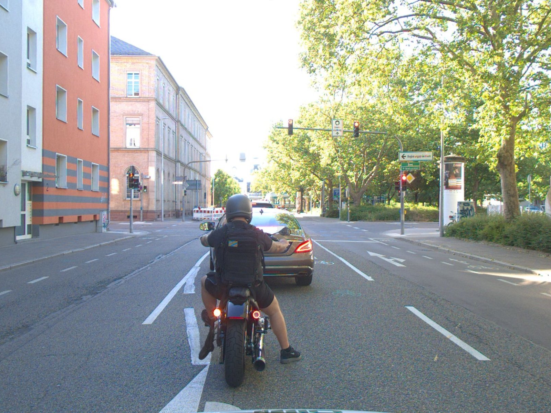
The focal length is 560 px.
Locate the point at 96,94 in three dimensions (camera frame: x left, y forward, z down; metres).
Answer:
(9.28, 28.71, -5.53)

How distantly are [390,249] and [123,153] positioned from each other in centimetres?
3312

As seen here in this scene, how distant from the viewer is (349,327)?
7.07m

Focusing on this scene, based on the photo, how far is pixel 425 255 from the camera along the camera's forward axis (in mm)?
17861

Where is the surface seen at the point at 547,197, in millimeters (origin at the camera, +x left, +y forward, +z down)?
(-8913, 18346, -276)

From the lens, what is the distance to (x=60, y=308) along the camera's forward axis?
8.56 metres

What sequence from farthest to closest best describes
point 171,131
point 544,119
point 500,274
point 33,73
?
1. point 171,131
2. point 544,119
3. point 33,73
4. point 500,274

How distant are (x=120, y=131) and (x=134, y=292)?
40315mm

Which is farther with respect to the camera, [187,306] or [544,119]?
[544,119]

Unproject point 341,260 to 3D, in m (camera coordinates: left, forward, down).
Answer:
(-1.82, 15.51, 1.44)

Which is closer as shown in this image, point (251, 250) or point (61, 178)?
point (251, 250)

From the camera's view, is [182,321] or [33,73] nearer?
[182,321]

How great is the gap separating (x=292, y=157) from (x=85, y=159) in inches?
2022

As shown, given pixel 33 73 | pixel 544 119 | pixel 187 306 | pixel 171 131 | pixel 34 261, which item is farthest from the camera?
pixel 171 131

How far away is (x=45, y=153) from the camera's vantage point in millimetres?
21840

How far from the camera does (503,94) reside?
19541mm

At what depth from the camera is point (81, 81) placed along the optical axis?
1033 inches

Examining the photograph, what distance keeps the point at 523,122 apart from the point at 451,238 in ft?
18.4

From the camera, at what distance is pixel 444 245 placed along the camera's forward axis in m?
21.7

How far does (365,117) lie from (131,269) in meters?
38.7

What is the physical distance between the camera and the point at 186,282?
11135mm

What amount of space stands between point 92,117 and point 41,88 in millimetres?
6624

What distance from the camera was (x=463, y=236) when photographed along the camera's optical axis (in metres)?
24.6
